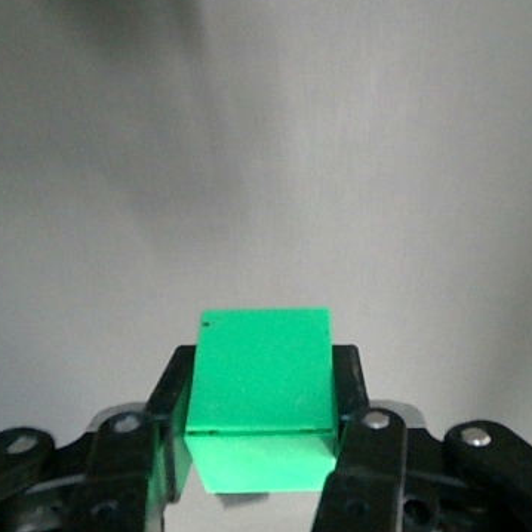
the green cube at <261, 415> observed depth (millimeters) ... 129
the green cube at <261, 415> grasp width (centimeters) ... 3.3
